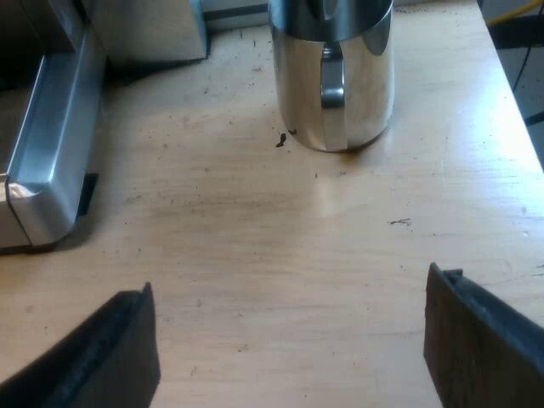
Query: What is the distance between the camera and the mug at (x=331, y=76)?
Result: ~280 millimetres
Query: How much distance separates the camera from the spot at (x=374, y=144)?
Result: ~354 millimetres
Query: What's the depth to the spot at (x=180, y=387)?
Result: ~277 millimetres
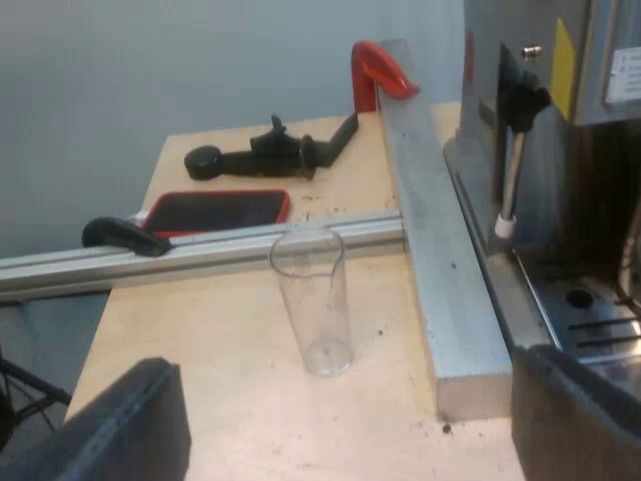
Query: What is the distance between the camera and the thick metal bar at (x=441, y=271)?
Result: ~470 millimetres
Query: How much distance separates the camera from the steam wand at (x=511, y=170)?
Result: ~415 millimetres
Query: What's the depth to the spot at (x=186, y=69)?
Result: ~1034 millimetres
